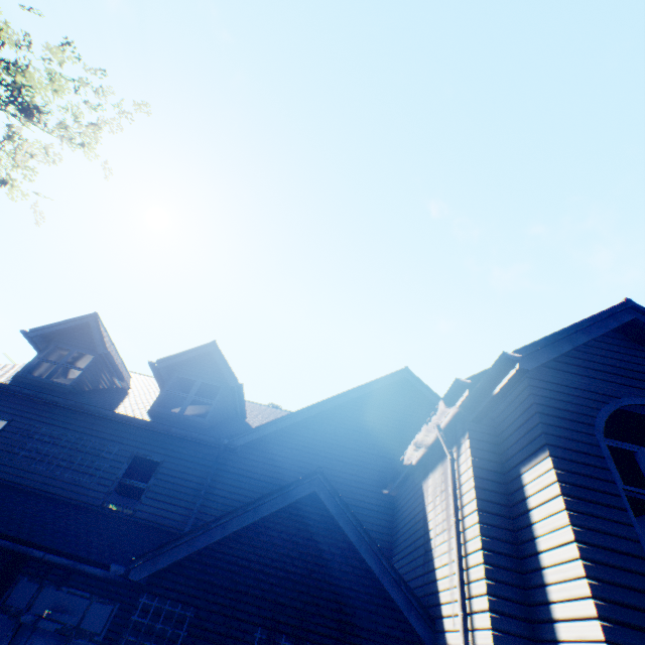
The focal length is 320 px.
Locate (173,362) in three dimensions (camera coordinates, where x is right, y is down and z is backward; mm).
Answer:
(-5398, 1446, -11711)

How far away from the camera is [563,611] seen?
142 inches

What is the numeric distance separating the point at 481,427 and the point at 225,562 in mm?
5417

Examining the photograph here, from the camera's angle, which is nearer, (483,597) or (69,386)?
(483,597)

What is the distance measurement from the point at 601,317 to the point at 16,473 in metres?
14.5

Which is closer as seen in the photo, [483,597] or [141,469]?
[483,597]

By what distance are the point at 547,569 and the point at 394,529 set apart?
5605mm

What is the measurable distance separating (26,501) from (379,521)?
927 cm

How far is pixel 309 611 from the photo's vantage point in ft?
18.9

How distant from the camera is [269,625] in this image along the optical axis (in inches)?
219

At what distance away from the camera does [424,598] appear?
5977 millimetres

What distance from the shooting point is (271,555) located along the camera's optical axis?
6.25 m

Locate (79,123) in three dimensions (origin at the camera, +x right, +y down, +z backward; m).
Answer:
(-10.25, -8.38, -13.58)

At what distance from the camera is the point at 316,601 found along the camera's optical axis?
5.86 metres

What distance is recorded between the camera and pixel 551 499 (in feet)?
13.7

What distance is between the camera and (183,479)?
9320 mm

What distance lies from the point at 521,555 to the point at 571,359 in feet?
10.9

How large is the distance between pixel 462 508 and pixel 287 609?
11.7ft

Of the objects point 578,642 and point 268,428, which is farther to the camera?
point 268,428

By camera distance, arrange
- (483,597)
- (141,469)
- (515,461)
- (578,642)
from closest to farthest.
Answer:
(578,642) < (483,597) < (515,461) < (141,469)

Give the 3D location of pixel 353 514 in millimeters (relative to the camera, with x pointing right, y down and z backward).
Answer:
(606, 3786, -6359)

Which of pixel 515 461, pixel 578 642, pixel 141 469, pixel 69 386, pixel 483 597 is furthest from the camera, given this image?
pixel 141 469

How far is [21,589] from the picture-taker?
9.12 meters
